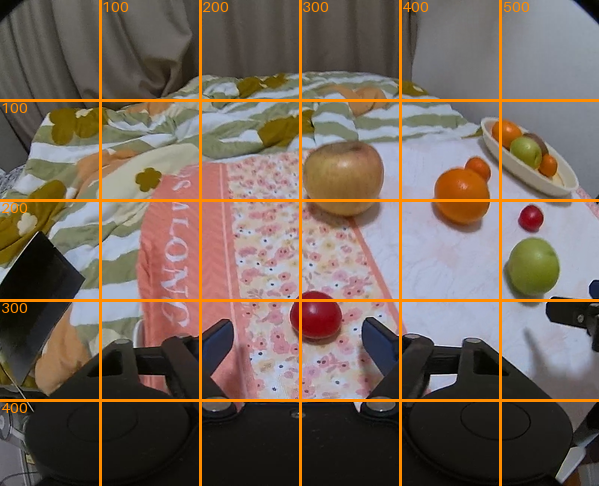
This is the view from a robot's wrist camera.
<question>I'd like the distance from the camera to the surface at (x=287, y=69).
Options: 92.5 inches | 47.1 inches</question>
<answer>47.1 inches</answer>
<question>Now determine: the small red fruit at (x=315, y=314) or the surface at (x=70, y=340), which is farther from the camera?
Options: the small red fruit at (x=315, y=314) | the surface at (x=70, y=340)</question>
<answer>the surface at (x=70, y=340)</answer>
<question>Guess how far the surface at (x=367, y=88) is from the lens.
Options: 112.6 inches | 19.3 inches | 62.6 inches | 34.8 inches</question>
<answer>34.8 inches</answer>
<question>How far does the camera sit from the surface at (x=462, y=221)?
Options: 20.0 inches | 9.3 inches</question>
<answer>9.3 inches</answer>
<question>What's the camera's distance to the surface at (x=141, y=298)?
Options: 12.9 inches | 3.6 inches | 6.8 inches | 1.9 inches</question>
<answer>6.8 inches</answer>
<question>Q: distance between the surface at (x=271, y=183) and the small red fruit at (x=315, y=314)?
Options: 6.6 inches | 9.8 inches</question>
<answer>6.6 inches</answer>
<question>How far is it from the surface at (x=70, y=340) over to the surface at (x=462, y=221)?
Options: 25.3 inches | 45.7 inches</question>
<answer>25.3 inches</answer>
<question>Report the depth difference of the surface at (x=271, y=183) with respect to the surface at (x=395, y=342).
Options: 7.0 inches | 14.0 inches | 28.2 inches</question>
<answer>7.0 inches</answer>
